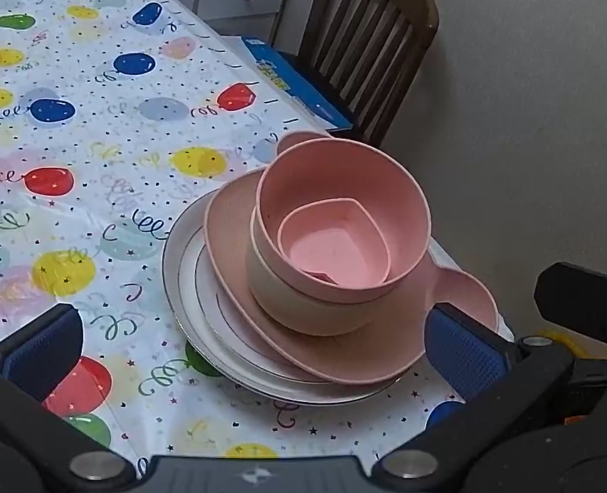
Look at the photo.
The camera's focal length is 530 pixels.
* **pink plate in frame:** YES
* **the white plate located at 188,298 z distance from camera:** 14.0 in
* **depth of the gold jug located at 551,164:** no gold jug visible
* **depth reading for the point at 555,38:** 35.4 in
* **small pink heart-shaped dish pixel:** 331,251
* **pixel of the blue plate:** not visible
